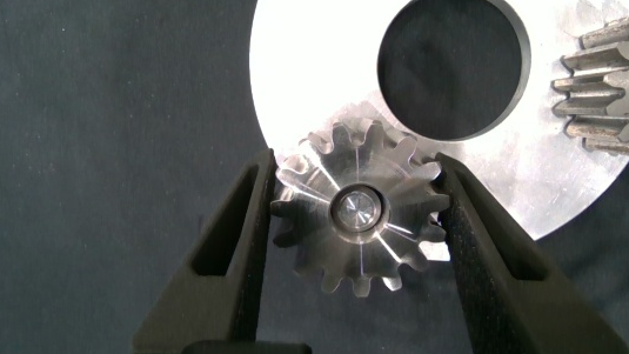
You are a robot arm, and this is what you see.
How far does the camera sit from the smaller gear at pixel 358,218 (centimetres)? It's 10.2 centimetres away.
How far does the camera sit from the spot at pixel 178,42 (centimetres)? It's 13.8 centimetres away.
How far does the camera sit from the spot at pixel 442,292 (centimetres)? It's 15.0 centimetres away.
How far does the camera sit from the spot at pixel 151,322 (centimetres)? It's 6.8 centimetres away.
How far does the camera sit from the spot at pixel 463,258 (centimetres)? It's 9.3 centimetres away.
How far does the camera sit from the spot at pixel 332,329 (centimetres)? It's 15.6 centimetres away.
